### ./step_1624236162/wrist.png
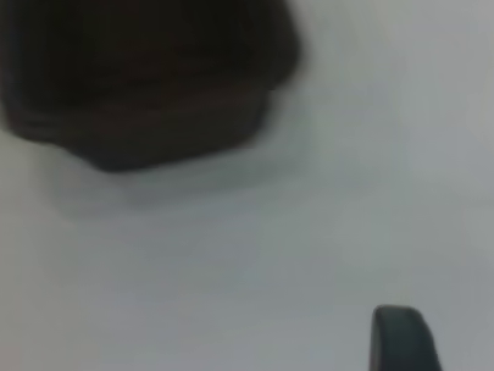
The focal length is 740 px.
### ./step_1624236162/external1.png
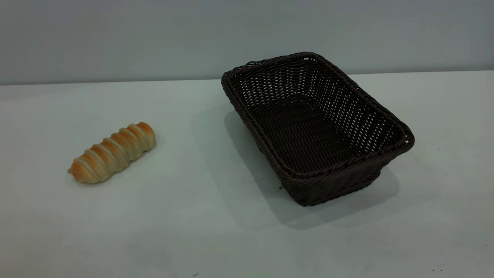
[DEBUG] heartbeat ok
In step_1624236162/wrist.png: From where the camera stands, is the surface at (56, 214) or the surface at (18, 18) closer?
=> the surface at (18, 18)
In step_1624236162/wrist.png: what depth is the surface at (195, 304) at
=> 18.8 inches
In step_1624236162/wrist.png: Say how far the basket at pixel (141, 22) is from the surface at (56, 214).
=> 6.5 inches
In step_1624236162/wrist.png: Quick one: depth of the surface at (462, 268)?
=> 19.1 inches
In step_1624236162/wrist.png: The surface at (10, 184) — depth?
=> 20.9 inches
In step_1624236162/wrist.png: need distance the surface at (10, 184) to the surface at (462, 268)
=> 12.5 inches
